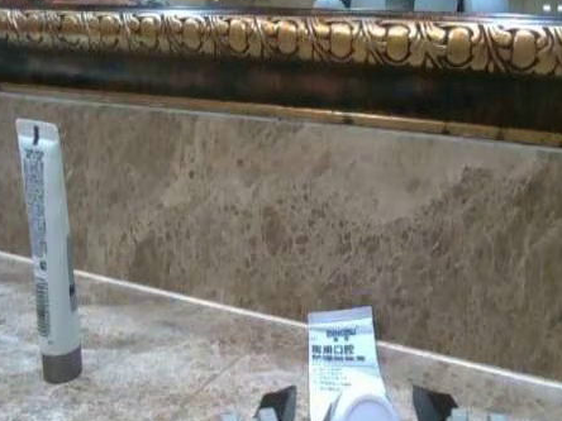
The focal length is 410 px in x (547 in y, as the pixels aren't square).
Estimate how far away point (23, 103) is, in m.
0.39
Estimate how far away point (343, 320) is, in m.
0.32
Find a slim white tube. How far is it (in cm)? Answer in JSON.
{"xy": [47, 249], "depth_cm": 23.3}
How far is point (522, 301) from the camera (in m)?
0.28
